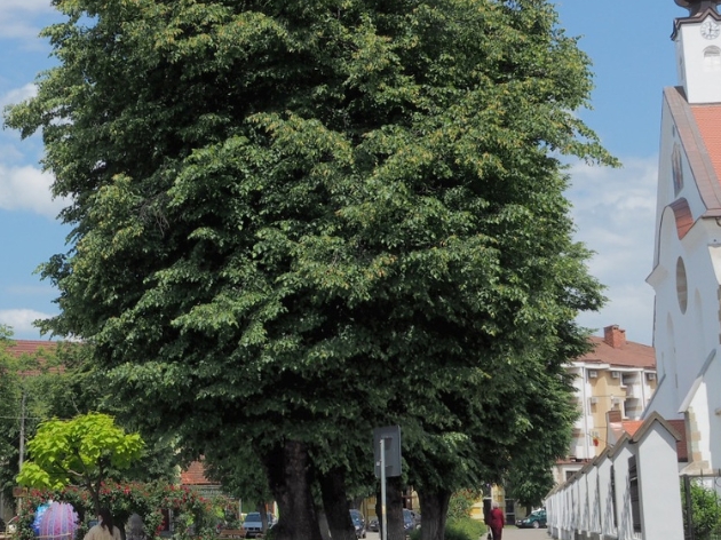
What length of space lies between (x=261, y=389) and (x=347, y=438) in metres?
1.77

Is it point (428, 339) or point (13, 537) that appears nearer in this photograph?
point (428, 339)

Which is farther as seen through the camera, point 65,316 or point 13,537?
point 13,537

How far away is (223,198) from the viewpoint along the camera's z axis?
14557 mm

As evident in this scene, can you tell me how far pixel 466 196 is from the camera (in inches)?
576

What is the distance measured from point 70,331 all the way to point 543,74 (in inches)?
317

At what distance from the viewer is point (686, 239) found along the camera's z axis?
33843mm

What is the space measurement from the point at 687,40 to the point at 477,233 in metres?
27.8

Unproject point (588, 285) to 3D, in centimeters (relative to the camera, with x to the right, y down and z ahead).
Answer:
(646, 44, 3141)

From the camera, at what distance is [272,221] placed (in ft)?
47.6

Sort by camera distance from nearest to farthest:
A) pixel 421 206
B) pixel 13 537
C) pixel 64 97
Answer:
pixel 421 206 < pixel 64 97 < pixel 13 537

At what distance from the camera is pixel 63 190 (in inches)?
657

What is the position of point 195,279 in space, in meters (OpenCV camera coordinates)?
(-2.14, 0.13, 14.36)

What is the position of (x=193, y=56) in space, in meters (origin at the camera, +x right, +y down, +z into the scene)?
(-2.17, -2.78, 14.48)

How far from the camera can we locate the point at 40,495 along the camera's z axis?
27913 millimetres

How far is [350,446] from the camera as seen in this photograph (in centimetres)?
1741

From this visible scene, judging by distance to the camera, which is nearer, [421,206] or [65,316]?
[421,206]

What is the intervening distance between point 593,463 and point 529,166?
1035cm

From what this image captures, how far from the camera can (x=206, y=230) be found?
1430 centimetres

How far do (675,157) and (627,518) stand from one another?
22.1 meters

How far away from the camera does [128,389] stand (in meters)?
15.5

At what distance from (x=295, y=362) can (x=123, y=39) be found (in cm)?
489

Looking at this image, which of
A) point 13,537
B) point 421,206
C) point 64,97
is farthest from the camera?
point 13,537
